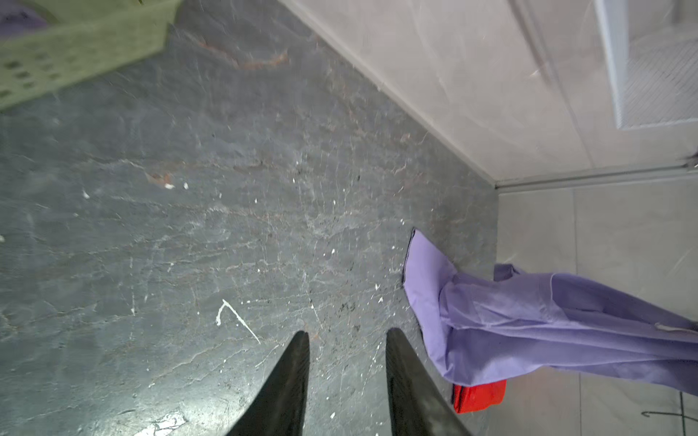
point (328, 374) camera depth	35.0 centimeters
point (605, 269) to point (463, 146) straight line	46.0 centimeters
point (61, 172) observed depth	20.1 centimeters
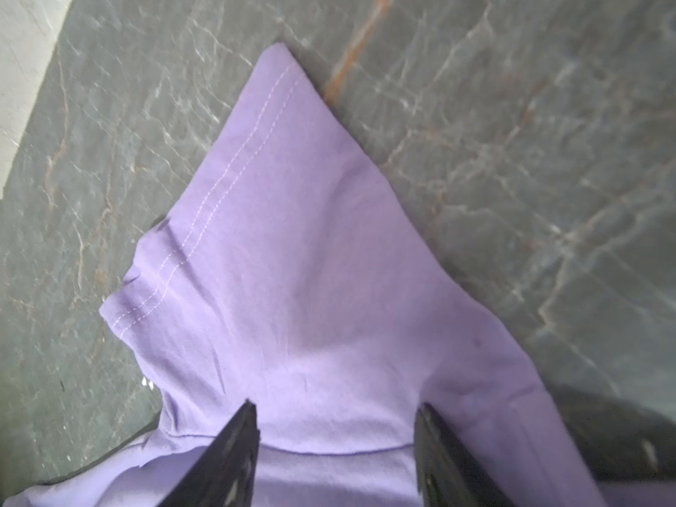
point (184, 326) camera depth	14.7 centimeters
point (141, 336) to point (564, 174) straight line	20.0 centimeters
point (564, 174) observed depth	7.3 centimeters
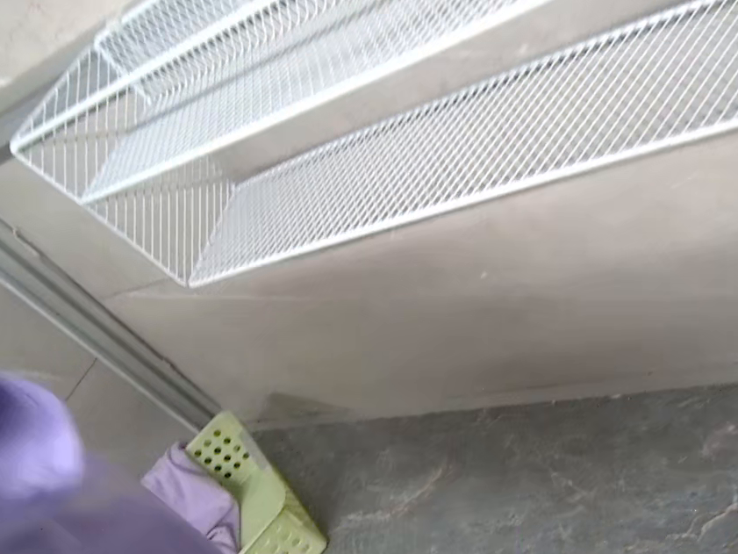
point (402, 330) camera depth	61.8 centimeters
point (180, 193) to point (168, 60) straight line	10.2 centimeters
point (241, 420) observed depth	87.7 centimeters
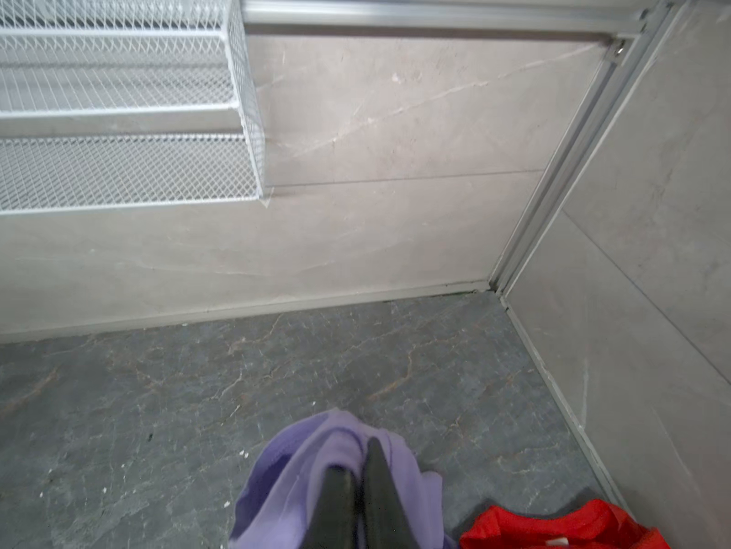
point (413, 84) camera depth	36.1 centimeters
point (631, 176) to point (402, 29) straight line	33.7 centimeters
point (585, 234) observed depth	47.3 centimeters
